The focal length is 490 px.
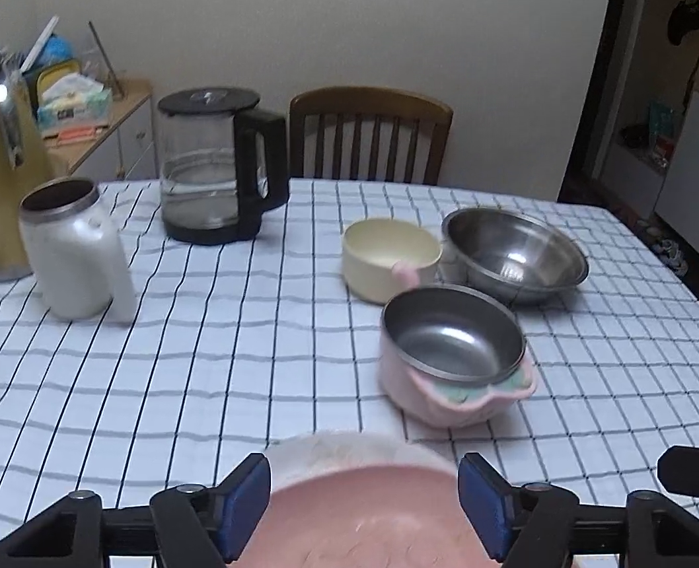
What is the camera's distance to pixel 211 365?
1.448 feet

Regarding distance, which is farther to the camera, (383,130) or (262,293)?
(383,130)

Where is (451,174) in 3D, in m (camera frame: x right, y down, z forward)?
(0.312, -0.344, 1.493)

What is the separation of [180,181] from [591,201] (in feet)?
9.550

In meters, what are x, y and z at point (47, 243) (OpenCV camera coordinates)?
(-0.286, -0.047, 0.408)

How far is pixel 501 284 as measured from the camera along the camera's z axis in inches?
20.86

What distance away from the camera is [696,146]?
2119mm

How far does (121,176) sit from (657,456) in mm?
1136

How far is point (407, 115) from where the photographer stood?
52.22 inches

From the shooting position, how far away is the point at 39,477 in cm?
31.8

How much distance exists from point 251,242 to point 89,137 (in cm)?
54.0

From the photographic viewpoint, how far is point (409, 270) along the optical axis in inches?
18.40

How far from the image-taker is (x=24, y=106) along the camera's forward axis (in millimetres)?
472

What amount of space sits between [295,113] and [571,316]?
0.951 metres

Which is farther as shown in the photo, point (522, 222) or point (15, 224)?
point (522, 222)

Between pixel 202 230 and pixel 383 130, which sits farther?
pixel 383 130

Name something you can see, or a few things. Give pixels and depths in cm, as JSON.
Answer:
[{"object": "white black-grid cloth", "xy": [213, 328], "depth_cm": 48.3}]

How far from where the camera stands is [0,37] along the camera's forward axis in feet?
2.864
